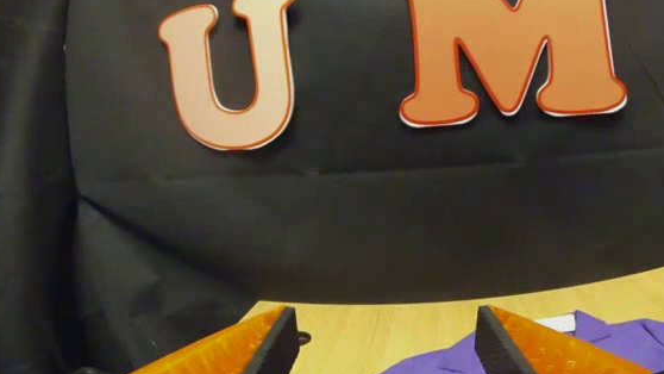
Compare the depth of the point at 639,169 and the point at 658,323. Which is farther? Tell me briefly.
The farther one is the point at 639,169.
Along the viewing direction, how far away is the point at 293,230? Tell me briefly.
78.6cm, roughly.
Taking depth into account, what's the distance between the point at 658,323 and the point at 190,122? Tell me briefly.
Approximately 101.7cm.
Tell me the distance from the viewpoint to the point at 571,169. Tell me briefly.
The point at 571,169 sits about 57.8cm away.
How far away from the viewer does the point at 190,122 sit? Tell me briefly.
Close to 78.1cm.
